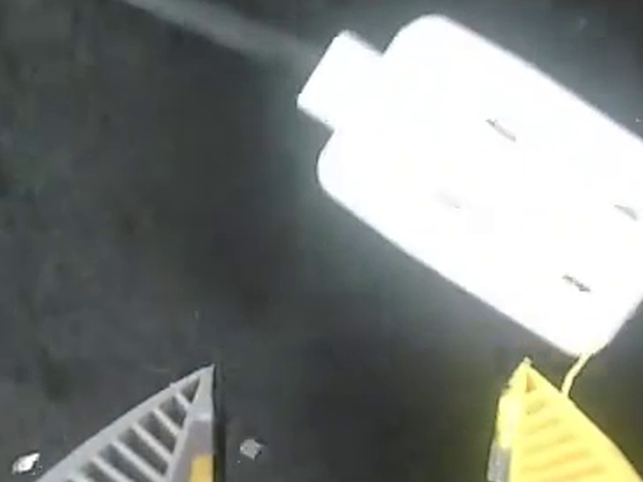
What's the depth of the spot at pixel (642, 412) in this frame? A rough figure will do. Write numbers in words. one hundred forty-seven millimetres
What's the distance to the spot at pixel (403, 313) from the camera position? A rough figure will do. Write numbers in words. one hundred forty-two millimetres
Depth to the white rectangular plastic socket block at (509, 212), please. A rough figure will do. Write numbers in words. one hundred thirty-eight millimetres
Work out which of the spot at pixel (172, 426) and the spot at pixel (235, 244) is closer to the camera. the spot at pixel (172, 426)
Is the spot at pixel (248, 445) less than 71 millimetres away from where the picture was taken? no
